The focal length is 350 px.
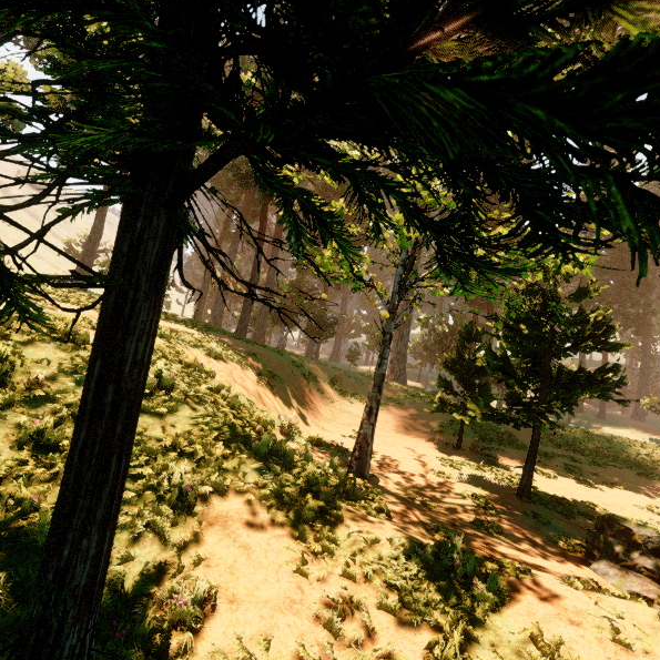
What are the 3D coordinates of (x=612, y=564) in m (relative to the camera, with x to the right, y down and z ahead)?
(6.13, 5.07, 7.54)

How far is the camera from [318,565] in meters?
5.44

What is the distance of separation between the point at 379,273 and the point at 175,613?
64.3 meters

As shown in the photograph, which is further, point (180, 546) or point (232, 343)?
point (232, 343)

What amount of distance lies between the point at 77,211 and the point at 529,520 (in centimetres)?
1228

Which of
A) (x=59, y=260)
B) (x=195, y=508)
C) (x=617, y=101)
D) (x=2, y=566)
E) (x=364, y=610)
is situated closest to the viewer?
(x=617, y=101)

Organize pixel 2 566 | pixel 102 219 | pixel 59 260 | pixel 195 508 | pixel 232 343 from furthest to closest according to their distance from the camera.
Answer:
pixel 59 260, pixel 102 219, pixel 232 343, pixel 195 508, pixel 2 566

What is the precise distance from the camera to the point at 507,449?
63.0 feet

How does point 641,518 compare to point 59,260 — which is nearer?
point 641,518

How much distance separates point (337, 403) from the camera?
66.5 feet

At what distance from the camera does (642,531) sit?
7372 millimetres

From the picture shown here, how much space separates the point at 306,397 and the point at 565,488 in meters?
11.7

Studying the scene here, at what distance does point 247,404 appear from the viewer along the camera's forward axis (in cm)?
1185

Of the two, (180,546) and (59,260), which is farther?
(59,260)

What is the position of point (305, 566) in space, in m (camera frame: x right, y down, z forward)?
(-0.36, 3.52, 5.27)

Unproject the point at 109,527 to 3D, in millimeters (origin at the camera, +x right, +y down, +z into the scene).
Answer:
(-1718, 1542, 2791)

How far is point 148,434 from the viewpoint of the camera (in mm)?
6579

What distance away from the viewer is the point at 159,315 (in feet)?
9.44

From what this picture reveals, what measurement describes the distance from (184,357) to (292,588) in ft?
23.9

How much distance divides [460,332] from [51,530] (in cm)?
1757

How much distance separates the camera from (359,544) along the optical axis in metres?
6.03

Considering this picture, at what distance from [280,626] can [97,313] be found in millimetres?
10326

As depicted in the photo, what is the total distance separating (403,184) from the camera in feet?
6.63
